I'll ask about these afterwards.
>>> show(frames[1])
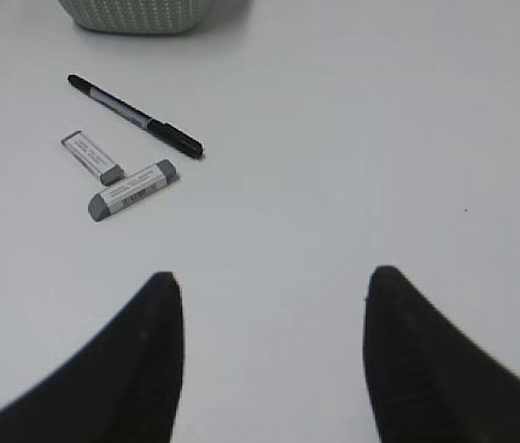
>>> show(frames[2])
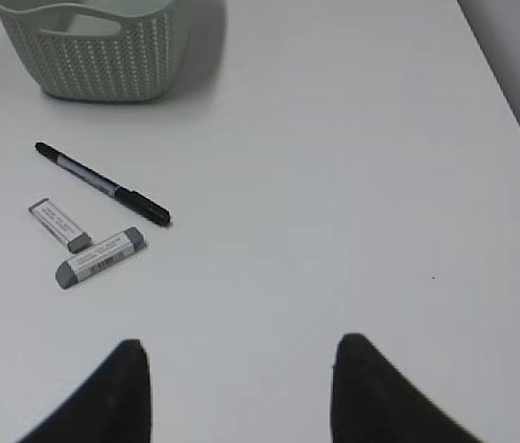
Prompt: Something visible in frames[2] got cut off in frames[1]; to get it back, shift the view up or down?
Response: up

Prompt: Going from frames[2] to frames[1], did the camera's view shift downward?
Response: yes

